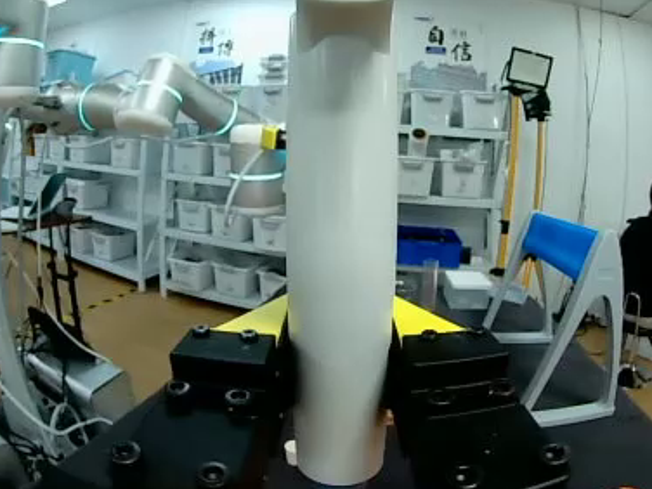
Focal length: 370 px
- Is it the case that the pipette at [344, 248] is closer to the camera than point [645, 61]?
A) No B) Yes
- B
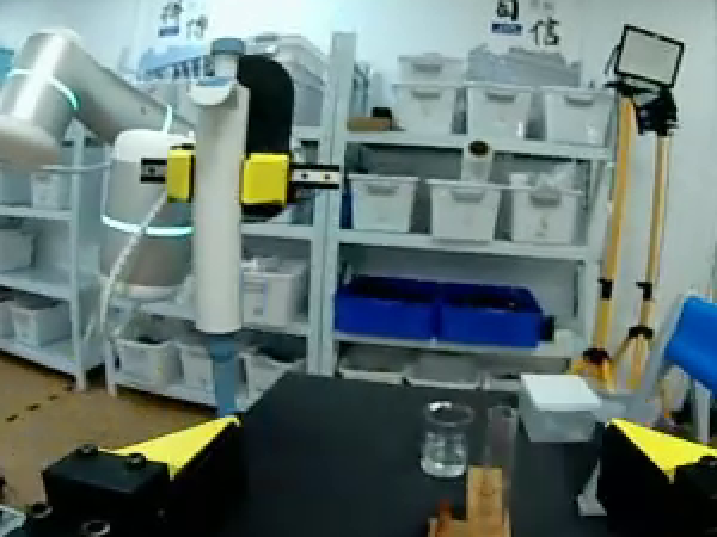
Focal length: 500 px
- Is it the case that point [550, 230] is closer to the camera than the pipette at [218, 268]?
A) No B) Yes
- A
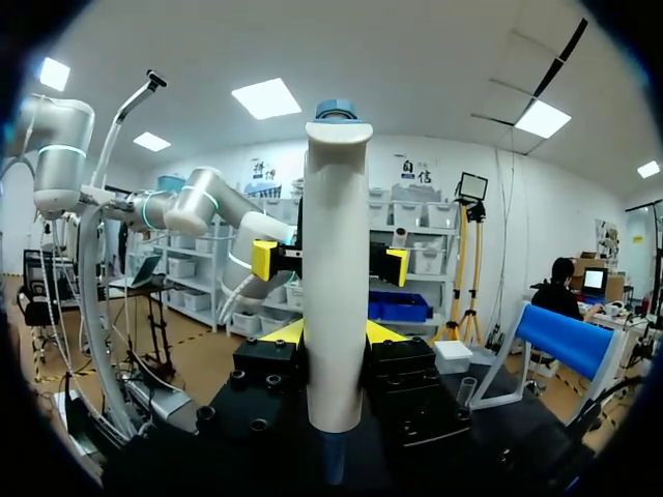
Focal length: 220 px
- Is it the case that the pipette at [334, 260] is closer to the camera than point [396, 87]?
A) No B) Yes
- B
